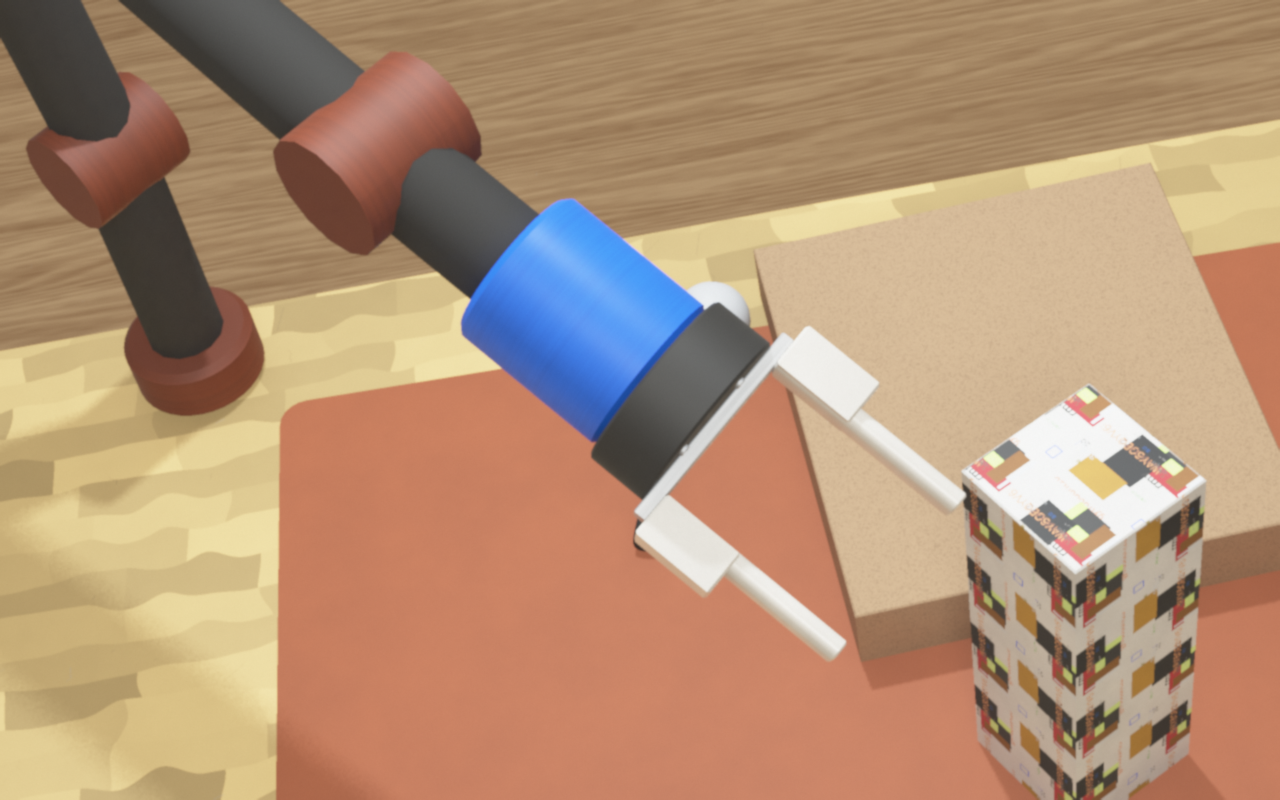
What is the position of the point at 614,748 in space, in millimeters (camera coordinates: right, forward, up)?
(-12, 1165, -170)

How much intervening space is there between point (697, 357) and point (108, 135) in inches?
17.10

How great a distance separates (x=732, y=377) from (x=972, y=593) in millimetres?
200

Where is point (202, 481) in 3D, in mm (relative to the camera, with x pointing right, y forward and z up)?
(-240, 1314, -45)

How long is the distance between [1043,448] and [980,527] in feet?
0.142

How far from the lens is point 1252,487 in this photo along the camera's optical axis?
45.75 inches

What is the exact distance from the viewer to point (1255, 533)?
1149mm

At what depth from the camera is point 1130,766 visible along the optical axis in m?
1.086

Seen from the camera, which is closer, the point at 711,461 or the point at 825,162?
the point at 711,461

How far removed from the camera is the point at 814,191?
2.250 meters

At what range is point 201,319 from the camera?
51.73 inches

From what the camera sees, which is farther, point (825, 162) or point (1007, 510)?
point (825, 162)

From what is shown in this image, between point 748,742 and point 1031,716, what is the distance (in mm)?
156

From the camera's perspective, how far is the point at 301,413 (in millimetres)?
1334

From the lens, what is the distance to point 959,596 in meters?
1.148

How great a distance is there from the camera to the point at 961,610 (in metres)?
1.157

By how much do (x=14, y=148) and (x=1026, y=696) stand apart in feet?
5.448

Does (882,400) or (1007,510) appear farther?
(882,400)

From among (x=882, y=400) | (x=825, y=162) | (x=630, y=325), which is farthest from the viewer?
(x=825, y=162)

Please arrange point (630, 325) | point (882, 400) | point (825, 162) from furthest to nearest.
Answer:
point (825, 162) > point (882, 400) > point (630, 325)

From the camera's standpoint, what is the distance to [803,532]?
1232 mm

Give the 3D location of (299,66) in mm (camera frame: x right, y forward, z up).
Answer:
(-135, 949, 132)

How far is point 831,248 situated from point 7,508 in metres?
0.476
